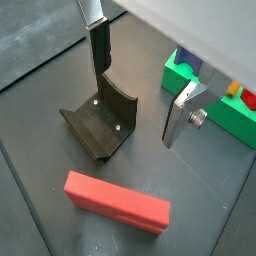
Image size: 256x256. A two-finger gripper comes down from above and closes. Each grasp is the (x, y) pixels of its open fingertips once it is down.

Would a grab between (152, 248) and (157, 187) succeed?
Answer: No

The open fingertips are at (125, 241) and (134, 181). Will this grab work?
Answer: Yes

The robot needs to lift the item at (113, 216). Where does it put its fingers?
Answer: [[107, 227], [124, 183]]

